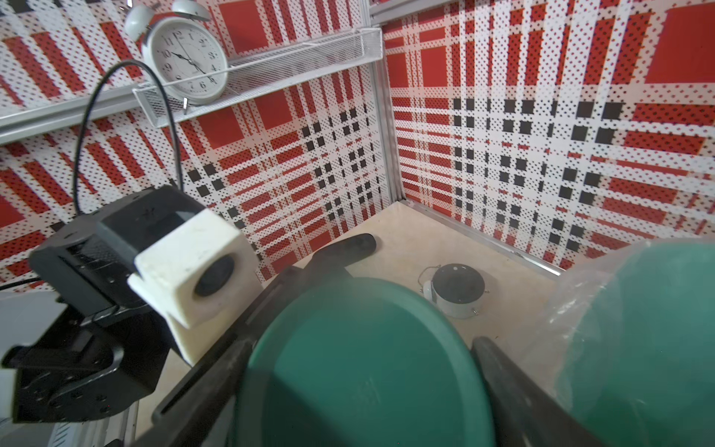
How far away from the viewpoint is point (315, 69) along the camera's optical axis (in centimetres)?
53.3

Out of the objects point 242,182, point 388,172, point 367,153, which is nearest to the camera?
point 242,182

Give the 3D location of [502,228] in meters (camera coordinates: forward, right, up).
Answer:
(0.590, 0.337, -0.020)

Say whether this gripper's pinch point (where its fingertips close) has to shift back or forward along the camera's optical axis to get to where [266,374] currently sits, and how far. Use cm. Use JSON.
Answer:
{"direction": "back", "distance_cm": 2.1}

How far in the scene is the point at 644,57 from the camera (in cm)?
30.3

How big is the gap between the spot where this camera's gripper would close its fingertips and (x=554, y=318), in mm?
141

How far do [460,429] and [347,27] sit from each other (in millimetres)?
708

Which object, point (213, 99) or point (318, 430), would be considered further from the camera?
point (213, 99)

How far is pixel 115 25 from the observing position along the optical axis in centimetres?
39.2

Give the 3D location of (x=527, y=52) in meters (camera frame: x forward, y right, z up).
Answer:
(0.395, 0.265, 0.246)

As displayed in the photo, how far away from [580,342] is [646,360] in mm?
146

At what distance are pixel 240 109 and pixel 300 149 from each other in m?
0.154

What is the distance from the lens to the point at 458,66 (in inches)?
19.45

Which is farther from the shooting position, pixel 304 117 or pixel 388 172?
pixel 388 172

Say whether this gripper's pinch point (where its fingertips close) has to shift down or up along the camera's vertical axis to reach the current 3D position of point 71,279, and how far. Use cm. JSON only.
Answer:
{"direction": "up", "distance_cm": 2.0}

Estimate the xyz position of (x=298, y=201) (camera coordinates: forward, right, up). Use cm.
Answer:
(67.6, -16.6, 4.6)

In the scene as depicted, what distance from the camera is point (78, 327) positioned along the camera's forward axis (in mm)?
154

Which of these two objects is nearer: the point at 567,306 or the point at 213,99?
the point at 567,306

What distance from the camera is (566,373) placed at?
0.127 meters

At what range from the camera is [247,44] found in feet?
1.621

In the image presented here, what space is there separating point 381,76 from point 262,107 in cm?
31.2

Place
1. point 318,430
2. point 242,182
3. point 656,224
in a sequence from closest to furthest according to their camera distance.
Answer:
point 318,430
point 656,224
point 242,182

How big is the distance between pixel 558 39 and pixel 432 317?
467 mm

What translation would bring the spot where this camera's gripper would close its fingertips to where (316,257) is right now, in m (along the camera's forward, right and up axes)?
(0.520, -0.107, -0.035)

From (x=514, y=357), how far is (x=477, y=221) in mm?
534

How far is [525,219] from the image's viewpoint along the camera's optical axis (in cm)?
53.4

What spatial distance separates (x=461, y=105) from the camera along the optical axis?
0.528 m
